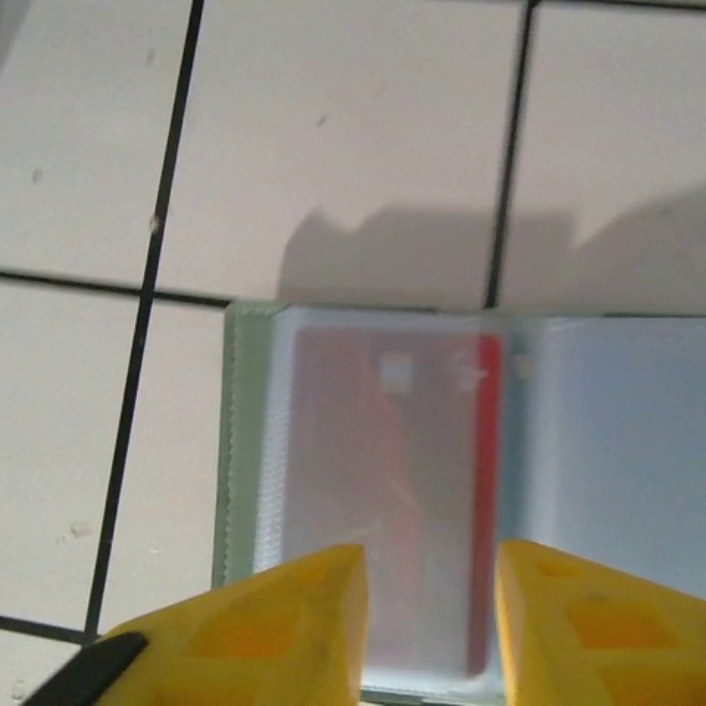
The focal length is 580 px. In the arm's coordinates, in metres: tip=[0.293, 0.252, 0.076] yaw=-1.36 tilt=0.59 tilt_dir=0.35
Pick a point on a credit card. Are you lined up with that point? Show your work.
Credit card: pixel (387, 471)
Going straight down, the gripper lands at: (450, 518)
Error right in the image: about -0.016 m
Error up in the image: about 0.013 m
Image right, in the arm's axes = (cos(yaw), sin(yaw)) = (cos(-1.36), sin(-1.36)) = (0.209, -0.978)
Image up, in the arm's axes = (-sin(yaw), cos(yaw)) = (0.978, 0.209)
Move = error right * image right + error up * image up = -0.016 * (0.209, -0.978) + 0.013 * (0.978, 0.209) = (0.009, 0.018) m
Target = tip + move = (0.293, 0.252) + (0.009, 0.018) = (0.302, 0.270) m
Length of the move = sqrt(0.009^2 + 0.018^2) = 0.02012 m
Lined up (within 0.02 m)? 0.02012 >= 0.02, so no
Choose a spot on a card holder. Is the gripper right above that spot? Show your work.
Card holder: pixel (667, 458)
Going straight down, the gripper lands at: (450, 518)
Error right in the image: about 0.057 m
Error up in the image: about 0.014 m
Image right, in the arm's axes = (cos(yaw), sin(yaw)) = (cos(-1.36), sin(-1.36)) = (0.209, -0.978)
Image up, in the arm's axes = (-sin(yaw), cos(yaw)) = (0.978, 0.209)
Move = error right * image right + error up * image up = 0.057 * (0.209, -0.978) + 0.014 * (0.978, 0.209) = (0.026, -0.053) m
Target = tip + move = (0.293, 0.252) + (0.026, -0.053) = (0.319, 0.199) m
Length of the move = sqrt(0.026^2 + (-0.053)^2) = 0.059 m
Lined up (within 0.02 m)? 0.059 >= 0.02, so no
